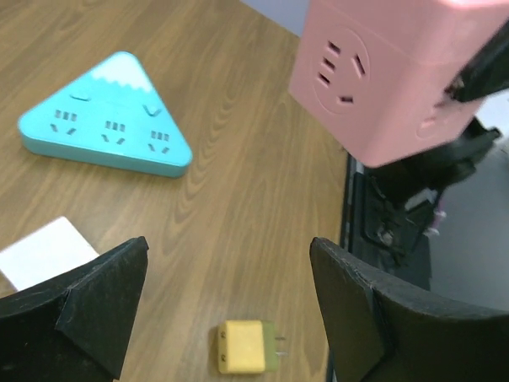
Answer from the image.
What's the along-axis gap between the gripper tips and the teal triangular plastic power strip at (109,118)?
Around 17.6 cm

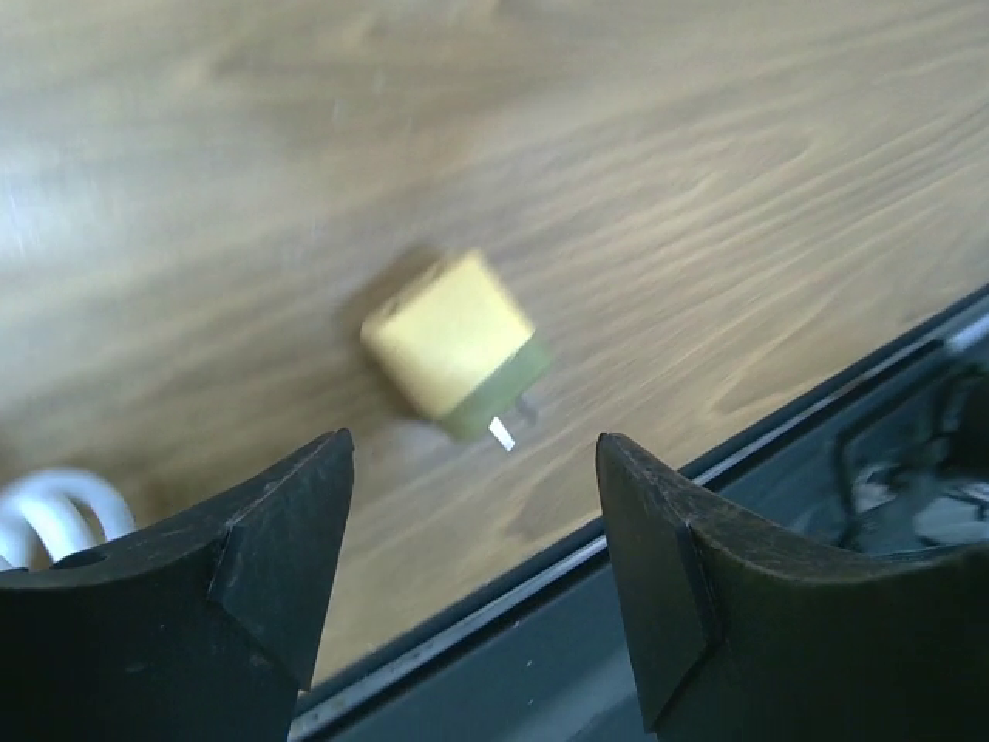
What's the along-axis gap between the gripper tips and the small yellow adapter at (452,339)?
Around 3.7 cm

